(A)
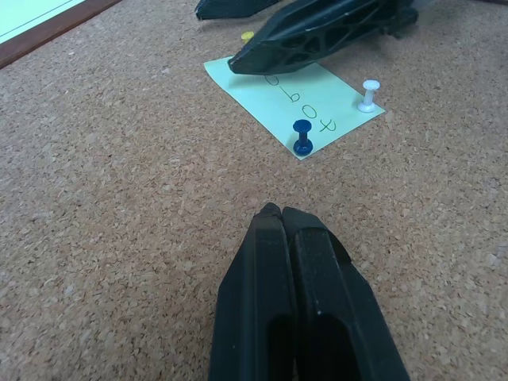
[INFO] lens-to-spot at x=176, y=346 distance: 8.6 cm
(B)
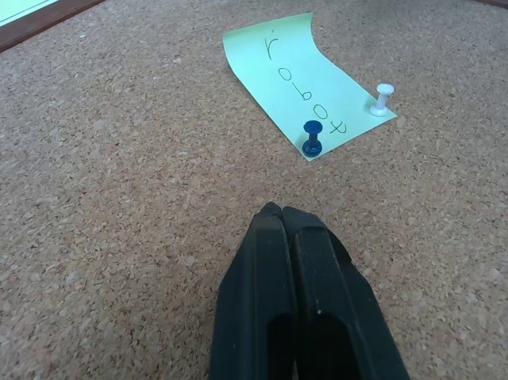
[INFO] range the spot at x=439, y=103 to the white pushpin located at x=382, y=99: 3.4 cm
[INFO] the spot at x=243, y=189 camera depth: 11.6 cm
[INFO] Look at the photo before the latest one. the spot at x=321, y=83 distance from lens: 15.4 cm
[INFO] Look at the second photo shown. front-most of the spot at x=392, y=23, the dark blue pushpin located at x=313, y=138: the dark blue pushpin located at x=313, y=138
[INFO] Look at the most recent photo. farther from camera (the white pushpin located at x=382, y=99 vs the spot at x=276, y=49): the spot at x=276, y=49
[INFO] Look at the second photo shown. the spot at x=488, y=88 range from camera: 15.2 cm
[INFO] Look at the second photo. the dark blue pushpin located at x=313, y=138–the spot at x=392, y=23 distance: 12.2 cm
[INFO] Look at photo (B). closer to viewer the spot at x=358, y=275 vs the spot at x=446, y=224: the spot at x=358, y=275
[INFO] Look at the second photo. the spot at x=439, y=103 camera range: 14.5 cm
